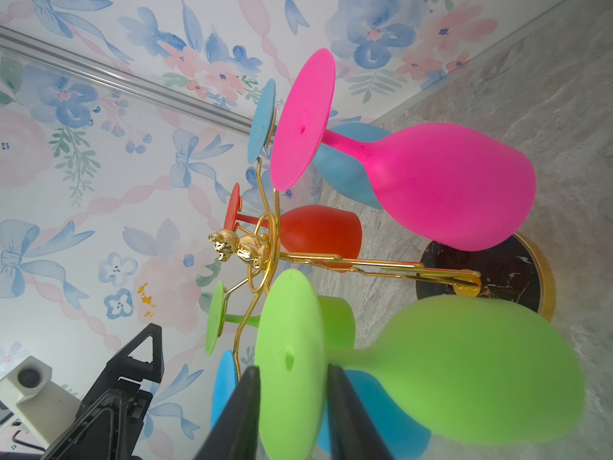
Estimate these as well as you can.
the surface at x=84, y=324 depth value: 0.533 metres
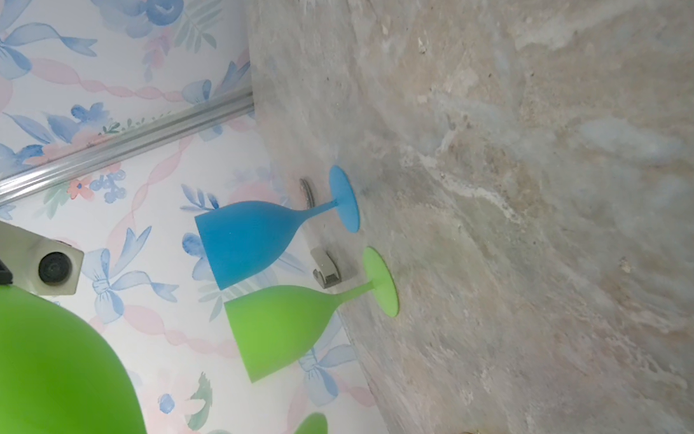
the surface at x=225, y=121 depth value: 0.894 metres
